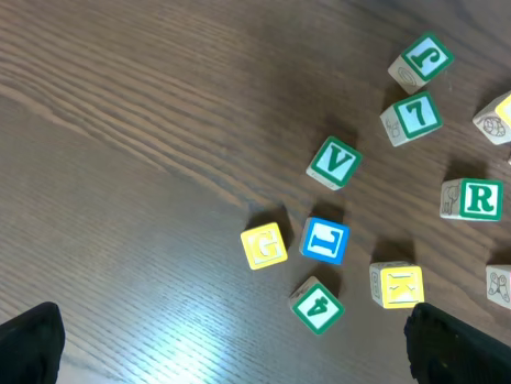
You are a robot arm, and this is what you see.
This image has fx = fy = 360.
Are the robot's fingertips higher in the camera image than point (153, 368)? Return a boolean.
True.

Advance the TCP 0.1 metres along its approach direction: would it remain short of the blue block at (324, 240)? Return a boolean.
True

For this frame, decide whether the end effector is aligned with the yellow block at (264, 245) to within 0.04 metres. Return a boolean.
False

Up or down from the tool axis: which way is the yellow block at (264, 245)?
The gripper should go down.

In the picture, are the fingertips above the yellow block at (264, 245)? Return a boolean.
False.

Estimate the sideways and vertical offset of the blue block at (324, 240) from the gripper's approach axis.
Move the gripper 0.072 metres to the right and 0.076 metres down.

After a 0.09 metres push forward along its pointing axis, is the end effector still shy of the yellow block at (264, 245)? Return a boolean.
True

